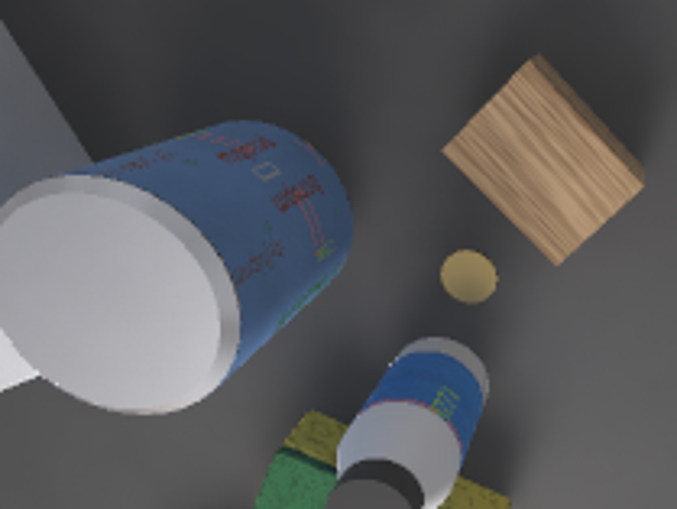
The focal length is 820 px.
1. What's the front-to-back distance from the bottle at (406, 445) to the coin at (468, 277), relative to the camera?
5.8 cm.
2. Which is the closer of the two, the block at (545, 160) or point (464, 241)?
The block at (545, 160).
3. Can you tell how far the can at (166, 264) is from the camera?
25.9 cm.
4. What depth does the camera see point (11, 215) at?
26.9 cm.
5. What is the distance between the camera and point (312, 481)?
35.7 cm.
